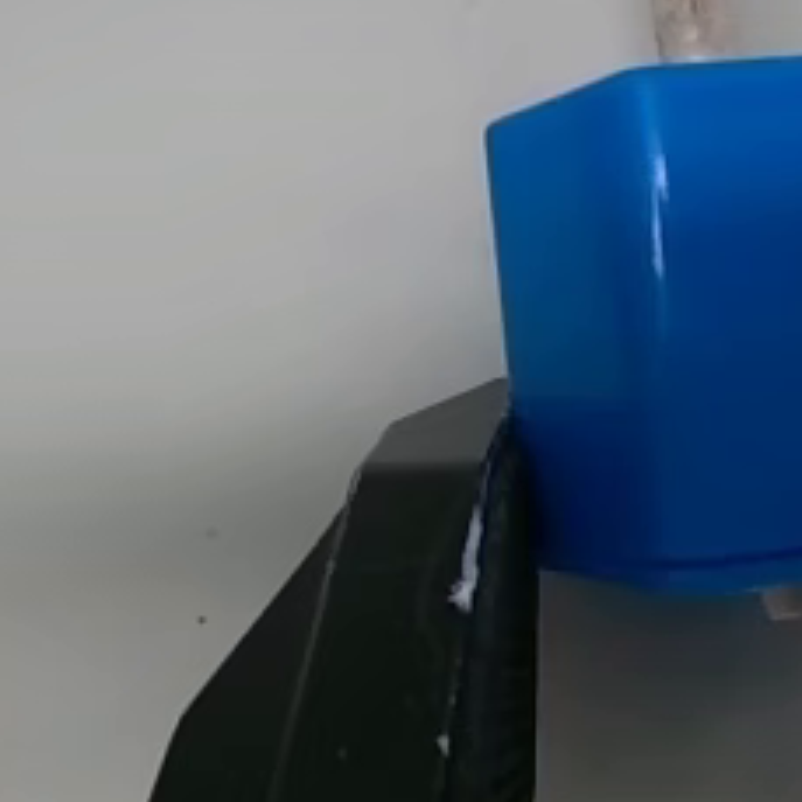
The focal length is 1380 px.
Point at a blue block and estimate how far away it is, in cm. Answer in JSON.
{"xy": [733, 236], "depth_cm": 8.1}
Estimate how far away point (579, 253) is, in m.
0.085
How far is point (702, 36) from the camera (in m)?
0.103
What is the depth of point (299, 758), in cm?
6.3
